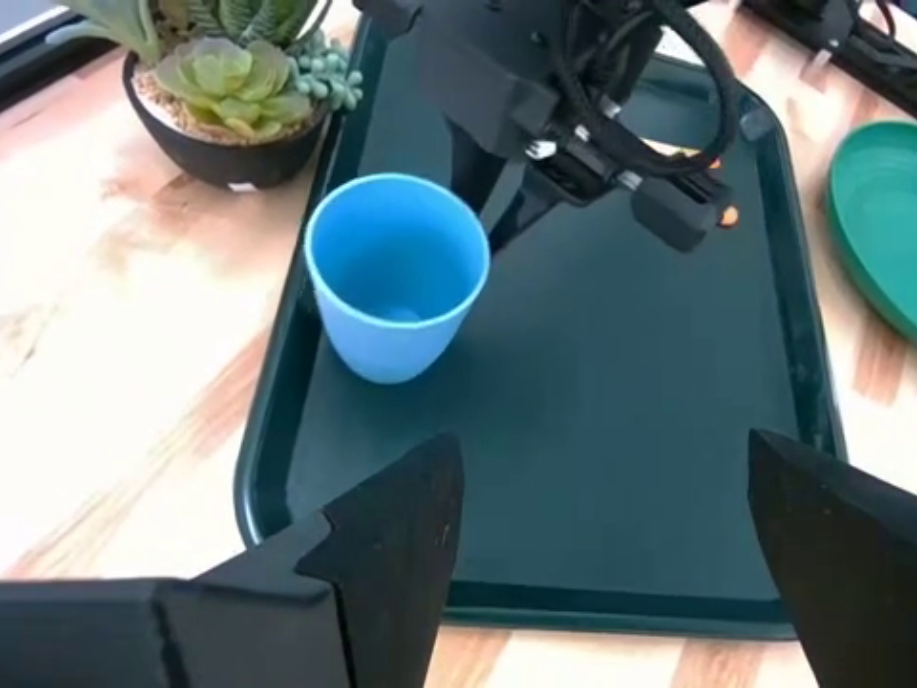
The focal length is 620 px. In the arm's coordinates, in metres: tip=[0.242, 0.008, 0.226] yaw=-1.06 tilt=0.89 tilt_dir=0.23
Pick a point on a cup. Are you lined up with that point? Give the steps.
Cup: pixel (398, 279)
Spot straight below the gripper: (416, 603)
Error right in the picture ≈ -0.031 m
Error up in the picture ≈ 0.158 m
Picture right, in the arm's axes = (cos(yaw), sin(yaw)) = (cos(-1.06), sin(-1.06)) = (0.489, -0.872)
Picture up, in the arm's axes = (-sin(yaw), cos(yaw)) = (0.872, 0.489)
Move = error right * picture right + error up * picture up = -0.031 * (0.489, -0.872) + 0.158 * (0.872, 0.489) = (0.123, 0.104) m
Target = tip + move = (0.242, 0.008) + (0.123, 0.104) = (0.365, 0.112) m
Length of the move = sqrt(0.123^2 + 0.104^2) = 0.161 m
Lined up (within 0.02 m)? 0.161 >= 0.02, so no
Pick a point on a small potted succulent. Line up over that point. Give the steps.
Small potted succulent: pixel (226, 79)
Spot straight below the gripper: (416, 603)
Error right in the picture ≈ -0.133 m
Error up in the picture ≈ 0.241 m
Picture right, in the arm's axes = (cos(yaw), sin(yaw)) = (cos(-1.06), sin(-1.06)) = (0.489, -0.872)
Picture up, in the arm's axes = (-sin(yaw), cos(yaw)) = (0.872, 0.489)
Move = error right * picture right + error up * picture up = -0.133 * (0.489, -0.872) + 0.241 * (0.872, 0.489) = (0.145, 0.234) m
Target = tip + move = (0.242, 0.008) + (0.145, 0.234) = (0.387, 0.242) m
Length of the move = sqrt(0.145^2 + 0.234^2) = 0.275 m
Already lined up (within 0.02 m)? 0.275 >= 0.02, so no
